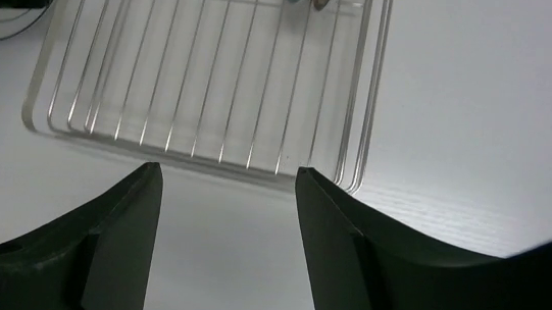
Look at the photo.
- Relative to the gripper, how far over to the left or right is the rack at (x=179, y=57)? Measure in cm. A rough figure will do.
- Left 6 cm.
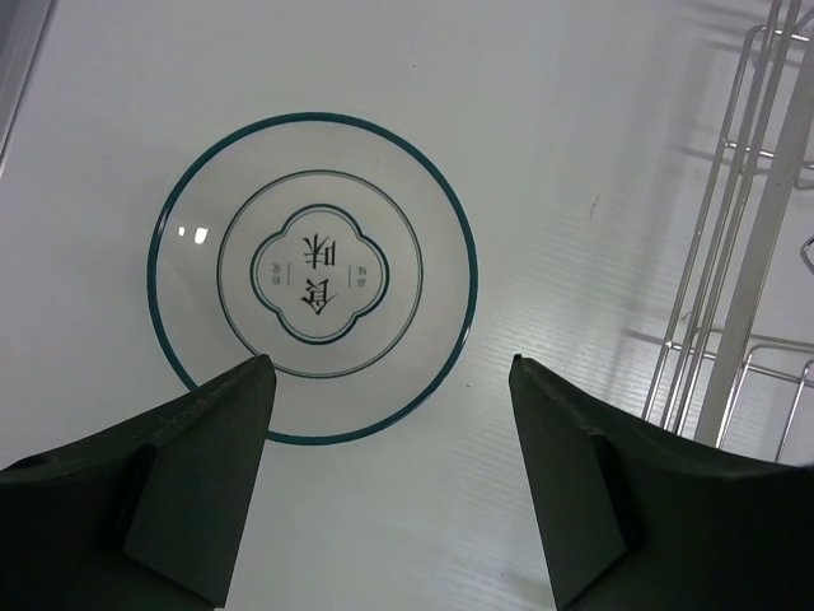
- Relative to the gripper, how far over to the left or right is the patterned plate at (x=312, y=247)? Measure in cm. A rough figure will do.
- Left 5 cm.
